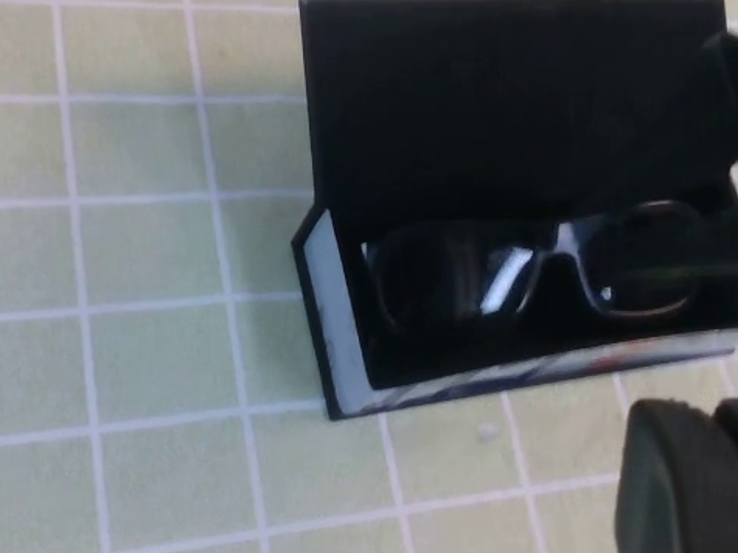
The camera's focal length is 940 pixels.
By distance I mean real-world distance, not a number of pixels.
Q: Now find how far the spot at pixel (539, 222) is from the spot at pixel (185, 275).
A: I'd say 12.4 cm.
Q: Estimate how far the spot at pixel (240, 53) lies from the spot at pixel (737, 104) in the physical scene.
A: I'd say 18.8 cm.
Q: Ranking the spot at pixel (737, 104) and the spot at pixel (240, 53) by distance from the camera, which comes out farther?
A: The spot at pixel (240, 53) is the farther one.
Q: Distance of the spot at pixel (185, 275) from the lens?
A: I'd say 32.4 cm.
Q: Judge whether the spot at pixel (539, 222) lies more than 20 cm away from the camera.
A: Yes.
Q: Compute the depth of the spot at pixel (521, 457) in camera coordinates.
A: Around 33.5 cm.
